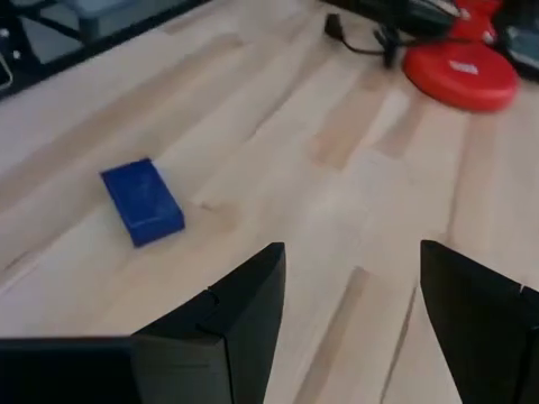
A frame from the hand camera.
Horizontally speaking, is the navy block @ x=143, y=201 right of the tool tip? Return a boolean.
False
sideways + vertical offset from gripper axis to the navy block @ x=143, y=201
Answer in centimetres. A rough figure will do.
left: 13; down: 3
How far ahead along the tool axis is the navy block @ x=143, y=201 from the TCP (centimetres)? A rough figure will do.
13
